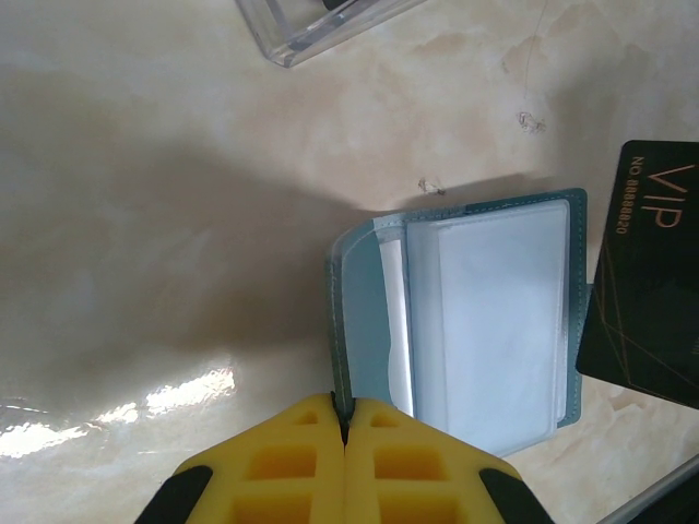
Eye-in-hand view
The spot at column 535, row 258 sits 0.15 meters from the camera.
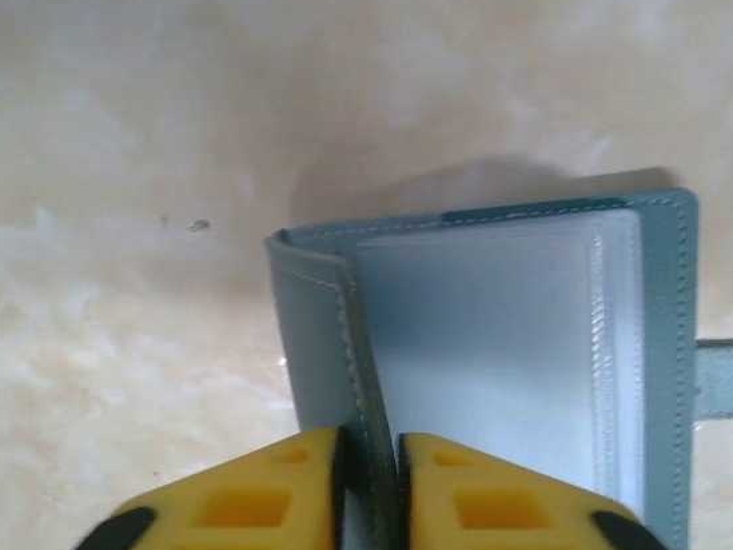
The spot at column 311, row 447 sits 0.08 meters from the camera.
